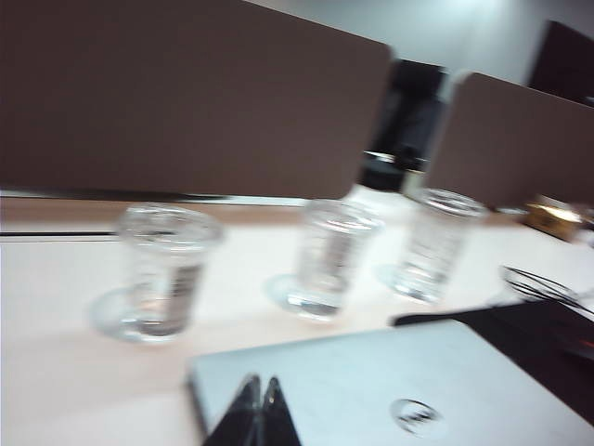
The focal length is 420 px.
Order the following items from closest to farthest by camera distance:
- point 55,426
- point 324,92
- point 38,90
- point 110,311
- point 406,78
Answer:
1. point 55,426
2. point 110,311
3. point 38,90
4. point 324,92
5. point 406,78

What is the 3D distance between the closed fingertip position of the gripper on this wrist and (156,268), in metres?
0.305

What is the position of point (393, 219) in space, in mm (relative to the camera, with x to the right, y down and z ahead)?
(207, -10, 978)

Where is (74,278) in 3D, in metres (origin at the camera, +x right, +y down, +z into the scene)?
(-0.256, 0.060, 0.472)

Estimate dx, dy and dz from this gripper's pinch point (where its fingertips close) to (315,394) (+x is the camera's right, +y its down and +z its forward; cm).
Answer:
(1.8, 10.4, 25.7)

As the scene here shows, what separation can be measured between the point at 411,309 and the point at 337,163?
39.9 cm

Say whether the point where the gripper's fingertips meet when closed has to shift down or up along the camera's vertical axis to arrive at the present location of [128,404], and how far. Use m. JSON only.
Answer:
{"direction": "down", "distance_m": 0.101}

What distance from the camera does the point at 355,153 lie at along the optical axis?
89.3 cm

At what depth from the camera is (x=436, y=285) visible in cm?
58.6

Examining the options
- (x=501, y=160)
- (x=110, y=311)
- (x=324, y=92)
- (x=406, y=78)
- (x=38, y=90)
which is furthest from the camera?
(x=406, y=78)

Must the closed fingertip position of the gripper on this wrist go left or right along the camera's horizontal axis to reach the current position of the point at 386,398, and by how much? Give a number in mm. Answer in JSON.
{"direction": "right", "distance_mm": 80}

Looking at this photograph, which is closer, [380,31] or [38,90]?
[38,90]

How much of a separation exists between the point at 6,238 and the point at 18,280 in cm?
10.6

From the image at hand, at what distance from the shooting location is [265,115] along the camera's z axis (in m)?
0.752

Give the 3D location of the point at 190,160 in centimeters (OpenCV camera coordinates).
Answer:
(-19.7, -11.0, 72.7)

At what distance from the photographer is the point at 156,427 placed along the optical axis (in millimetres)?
313

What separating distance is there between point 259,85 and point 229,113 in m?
0.070

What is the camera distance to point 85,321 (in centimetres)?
40.8

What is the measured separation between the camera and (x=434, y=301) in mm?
603

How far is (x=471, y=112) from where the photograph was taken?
39.77 inches

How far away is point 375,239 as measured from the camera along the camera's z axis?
2.693ft

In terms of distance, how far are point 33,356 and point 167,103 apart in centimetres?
43.1

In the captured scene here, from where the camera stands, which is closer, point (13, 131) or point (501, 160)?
point (13, 131)

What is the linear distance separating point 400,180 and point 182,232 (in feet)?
3.057

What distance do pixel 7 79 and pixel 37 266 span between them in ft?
0.856

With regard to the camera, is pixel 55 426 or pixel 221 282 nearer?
pixel 55 426

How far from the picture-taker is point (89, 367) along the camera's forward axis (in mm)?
354
